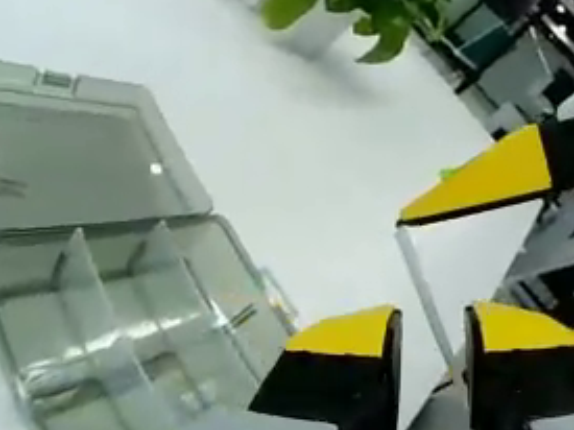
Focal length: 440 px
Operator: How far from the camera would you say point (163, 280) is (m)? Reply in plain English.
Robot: The camera sees point (163, 280) at a depth of 0.275 meters.
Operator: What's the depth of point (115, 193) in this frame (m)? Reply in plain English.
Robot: Looking through the camera, point (115, 193) is about 0.255 meters away.
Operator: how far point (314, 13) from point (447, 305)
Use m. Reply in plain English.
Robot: From point (314, 13) to point (447, 305) it is 0.461 meters.
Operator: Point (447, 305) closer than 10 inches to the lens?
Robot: No.
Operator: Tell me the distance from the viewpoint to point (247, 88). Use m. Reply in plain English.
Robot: The distance between the lens and point (247, 88) is 0.503 meters.
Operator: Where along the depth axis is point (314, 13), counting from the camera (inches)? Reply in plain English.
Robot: The z-distance from the camera to point (314, 13) is 24.5 inches.
